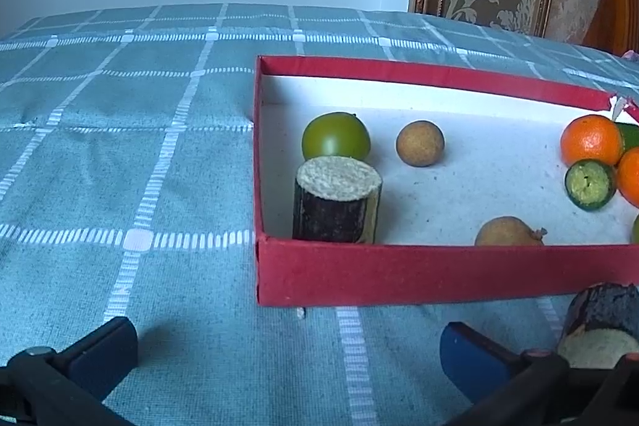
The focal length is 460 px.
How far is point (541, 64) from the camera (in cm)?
47.0
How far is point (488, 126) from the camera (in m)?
0.302
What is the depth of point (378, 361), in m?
0.153
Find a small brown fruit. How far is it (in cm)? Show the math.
Position in the image: (420, 141)
Opposite edges: (420, 120), (420, 166)
Apparent size = 166 − 120 = 46 px
Physical size ≈ 2.5 cm
Distance = focal length × physical size / apparent size = 460 × 2.5 / 46 = 25.0 cm
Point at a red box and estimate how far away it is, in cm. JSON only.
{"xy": [523, 113], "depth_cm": 31.6}
